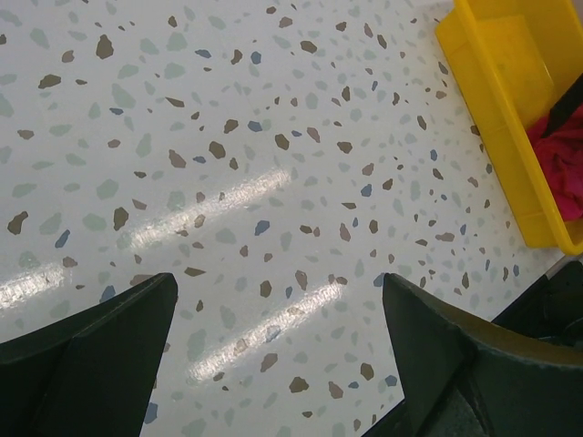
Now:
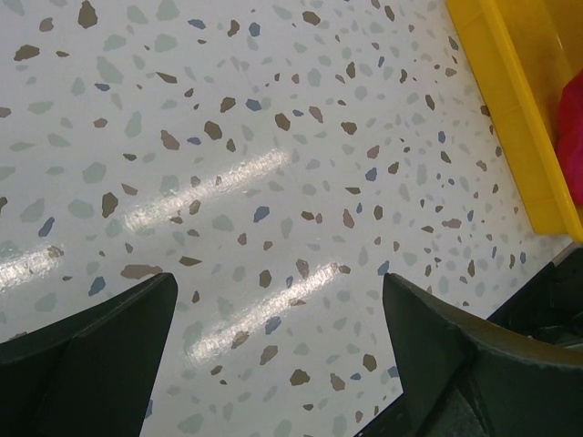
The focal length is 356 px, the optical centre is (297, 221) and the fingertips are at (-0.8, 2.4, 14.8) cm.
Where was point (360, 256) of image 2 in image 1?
[356, 268]
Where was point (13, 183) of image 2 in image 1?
[33, 198]
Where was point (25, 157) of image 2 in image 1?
[45, 175]
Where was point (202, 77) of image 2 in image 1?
[208, 102]
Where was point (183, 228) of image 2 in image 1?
[189, 240]
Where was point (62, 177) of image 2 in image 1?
[78, 193]
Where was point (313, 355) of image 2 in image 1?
[312, 363]
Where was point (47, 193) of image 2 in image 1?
[64, 208]
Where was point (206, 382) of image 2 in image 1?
[208, 388]
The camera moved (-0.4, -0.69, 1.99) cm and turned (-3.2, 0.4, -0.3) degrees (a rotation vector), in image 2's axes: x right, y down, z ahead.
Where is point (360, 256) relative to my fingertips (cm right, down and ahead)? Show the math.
In image 1: (356, 268)
Lens distortion: small
With the camera's turn undone = (356, 268) rotated by (3.2, -0.4, 0.3) degrees = (353, 248)
Shift in y = 248 − 256 = -8 px, too small to triangulate
Depth ≈ 37.1 cm
Right of the camera = (x − centre x) × depth / focal length = (360 − 297) × 37.1 / 356 = 6.6 cm
Down from the camera = (y − centre y) × depth / focal length = (256 − 221) × 37.1 / 356 = 3.6 cm
Offset = (right, down, depth) − fingertips = (6.6, 3.6, 37.1) − (-0.8, 2.4, 14.8) = (7.4, 1.2, 22.3) cm
Between the fingers? no
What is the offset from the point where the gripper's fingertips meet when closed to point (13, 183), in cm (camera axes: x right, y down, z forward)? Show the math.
In image 1: (33, 198)
Lens distortion: small
With the camera's turn undone = (33, 198) rotated by (3.2, -0.4, 0.3) degrees = (28, 176)
Shift in x = 28 − 13 = 15 px
Pixels from centre = 28 − 297 = -269 px
Depth = (focal length × move right − pixels from centre × move ahead) / shift = (356 × (-0.4) − (-269) × 1.99) / 15 = (-142.4 − (-535.31)) / 15 = 392.91 / 15 = 26.2 cm
Right of the camera ≈ -21.2 cm
Down from the camera ≈ -2.8 cm
Offset = (right, down, depth) − fingertips = (-21.2, -2.8, 26.2) − (-0.8, 2.4, 14.8) = (-20.4, -5.2, 11.4) cm
Between the fingers? no
